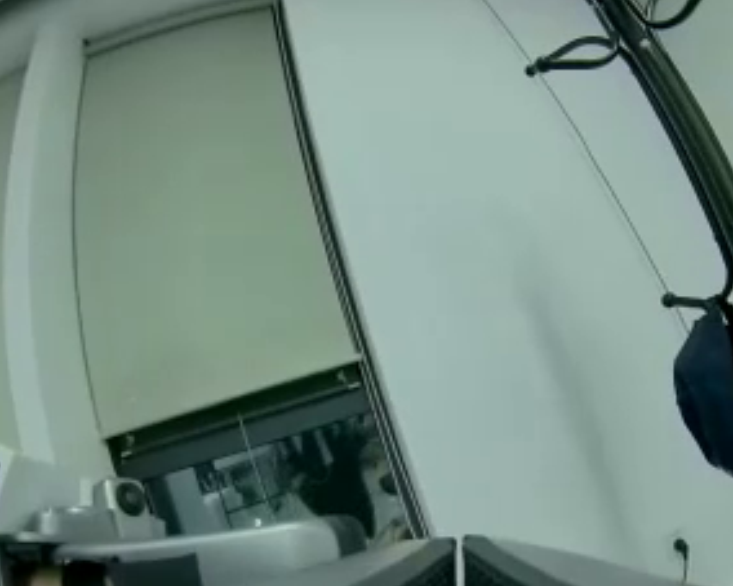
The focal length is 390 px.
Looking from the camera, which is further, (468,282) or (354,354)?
(354,354)

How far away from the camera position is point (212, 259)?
1.127 m

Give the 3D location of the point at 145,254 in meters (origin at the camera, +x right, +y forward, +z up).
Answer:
(-0.647, 1.126, 0.123)

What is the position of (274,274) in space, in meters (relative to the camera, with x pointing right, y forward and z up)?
(-0.258, 1.121, 0.052)

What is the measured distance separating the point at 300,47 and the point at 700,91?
61.94 inches

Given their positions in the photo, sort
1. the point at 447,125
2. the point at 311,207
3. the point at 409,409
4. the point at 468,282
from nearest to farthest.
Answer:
the point at 409,409
the point at 468,282
the point at 447,125
the point at 311,207

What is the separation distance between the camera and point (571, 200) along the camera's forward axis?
3.256 ft

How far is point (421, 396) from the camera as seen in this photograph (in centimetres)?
83.4

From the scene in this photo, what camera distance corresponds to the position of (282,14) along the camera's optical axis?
119.5 centimetres

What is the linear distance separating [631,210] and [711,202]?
2.548 ft

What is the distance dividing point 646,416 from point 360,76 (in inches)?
48.82

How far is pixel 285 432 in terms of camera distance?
1.060m

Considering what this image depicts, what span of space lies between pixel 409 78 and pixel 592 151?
58.8 cm

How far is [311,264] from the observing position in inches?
44.56

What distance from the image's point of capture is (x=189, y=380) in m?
1.037

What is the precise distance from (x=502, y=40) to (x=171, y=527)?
1828 millimetres

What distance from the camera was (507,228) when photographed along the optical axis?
0.958 metres

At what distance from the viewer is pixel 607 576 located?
6.1 centimetres

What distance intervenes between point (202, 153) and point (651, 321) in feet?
4.716

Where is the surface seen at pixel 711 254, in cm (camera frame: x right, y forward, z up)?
(110.6, 97.2, 16.8)

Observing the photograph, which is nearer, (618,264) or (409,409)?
(409,409)

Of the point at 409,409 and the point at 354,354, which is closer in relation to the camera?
the point at 409,409

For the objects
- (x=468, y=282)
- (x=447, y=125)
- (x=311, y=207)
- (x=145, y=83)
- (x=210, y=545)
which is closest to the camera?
(x=210, y=545)
